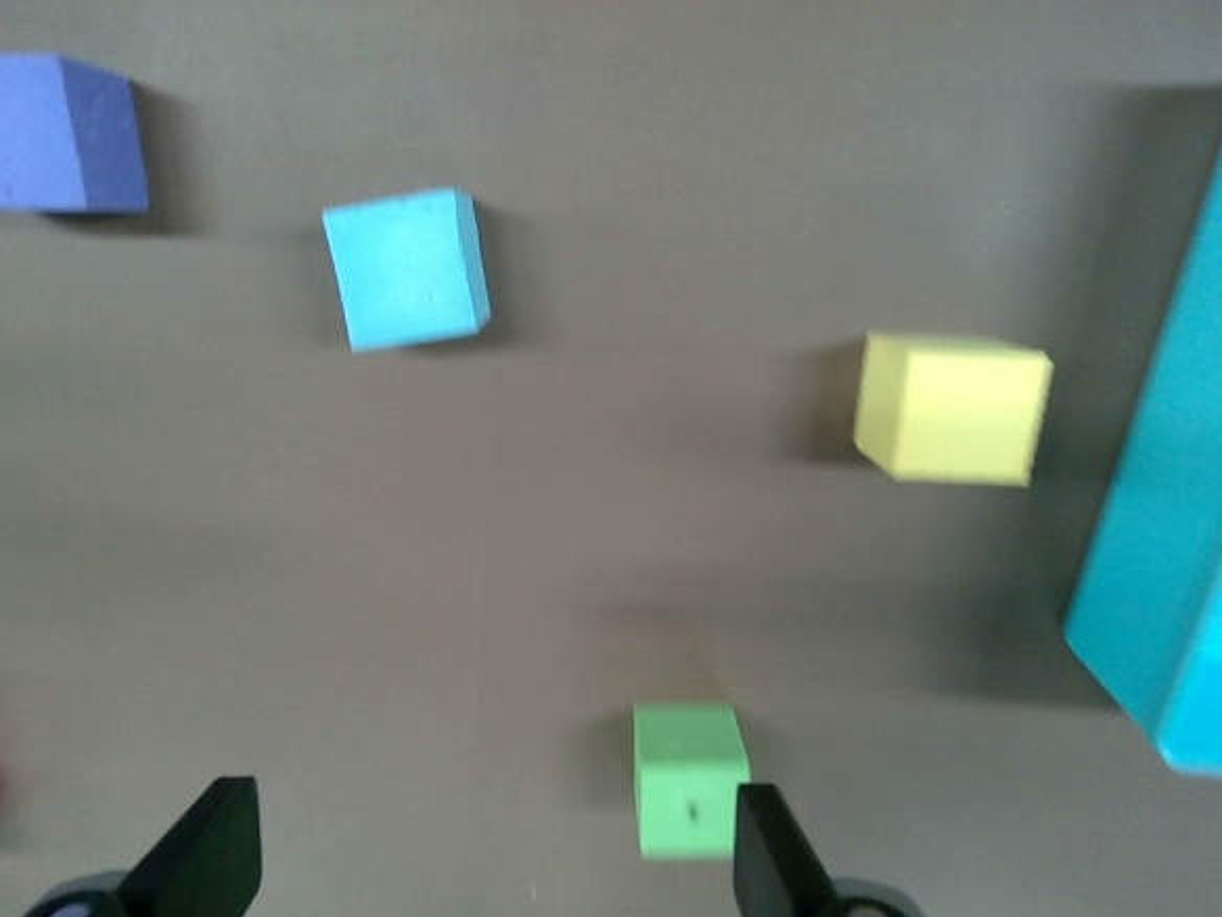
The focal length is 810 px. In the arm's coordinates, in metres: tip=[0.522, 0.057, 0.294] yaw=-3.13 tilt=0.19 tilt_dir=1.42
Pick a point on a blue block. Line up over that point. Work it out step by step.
Blue block: at (34, 130)
Going straight down, the gripper lands at: (548, 451)
Offset right in the image ~ -0.215 m
Offset up in the image ~ 0.159 m
Image right, in the arm's axes = (cos(yaw), sin(yaw)) = (cos(-3.13), sin(-3.13)) = (-1.000, -0.012)
Image up, in the arm's axes = (-sin(yaw), cos(yaw)) = (0.012, -1.000)
Move = offset right * image right + offset up * image up = -0.215 * (-1.000, -0.012) + 0.159 * (0.012, -1.000) = (0.217, -0.156) m
Target = tip + move = (0.522, 0.057) + (0.217, -0.156) = (0.739, -0.099) m
Distance to move = sqrt(0.217**2 + (-0.156)**2) = 0.267 m
Already lined up (within 0.02 m)? 0.267 >= 0.02, so no
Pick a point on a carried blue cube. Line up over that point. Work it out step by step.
Carried blue cube: at (1145, 616)
Going straight down, the gripper lands at: (548, 451)
Offset right in the image ~ 0.303 m
Offset up in the image ~ -0.074 m
Image right, in the arm's axes = (cos(yaw), sin(yaw)) = (cos(-3.13), sin(-3.13)) = (-1.000, -0.012)
Image up, in the arm's axes = (-sin(yaw), cos(yaw)) = (0.012, -1.000)
Move = offset right * image right + offset up * image up = 0.303 * (-1.000, -0.012) + (-0.074) * (0.012, -1.000) = (-0.304, 0.070) m
Target = tip + move = (0.522, 0.057) + (-0.304, 0.070) = (0.218, 0.127) m
Distance to move = sqrt((-0.304)**2 + 0.070**2) = 0.312 m
Already lined up (within 0.02 m)? 0.312 >= 0.02, so no
